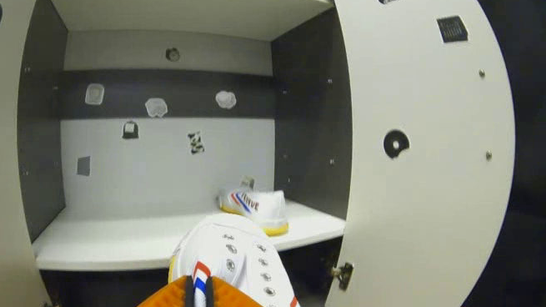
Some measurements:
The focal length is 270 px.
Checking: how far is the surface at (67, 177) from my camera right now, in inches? It's 15.4 inches away.
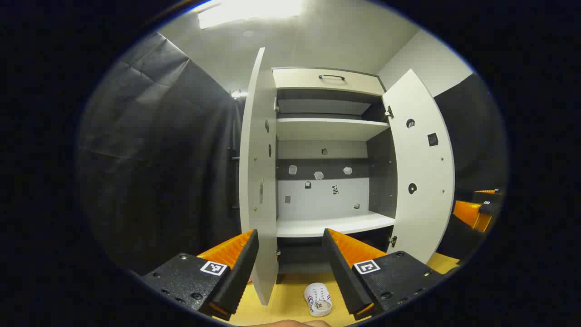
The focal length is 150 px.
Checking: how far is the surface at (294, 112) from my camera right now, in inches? It's 28.9 inches away.
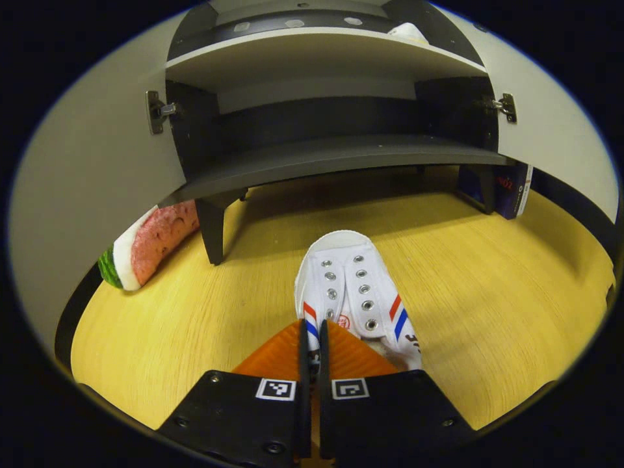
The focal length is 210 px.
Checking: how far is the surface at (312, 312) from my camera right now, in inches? It's 5.6 inches away.
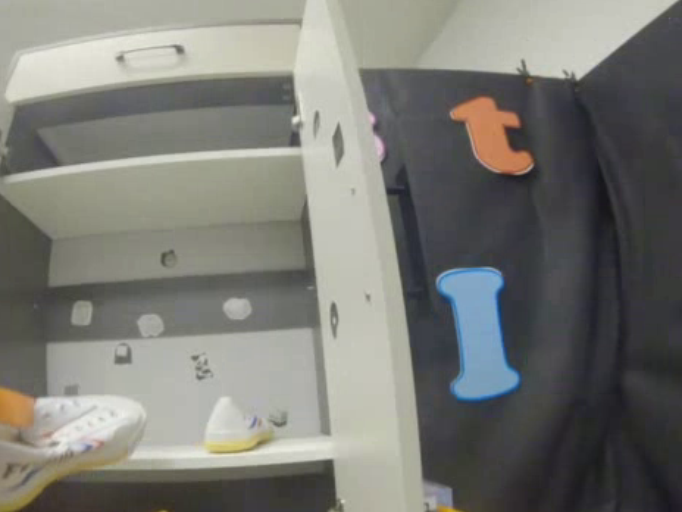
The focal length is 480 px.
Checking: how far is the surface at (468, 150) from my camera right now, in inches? It's 44.6 inches away.
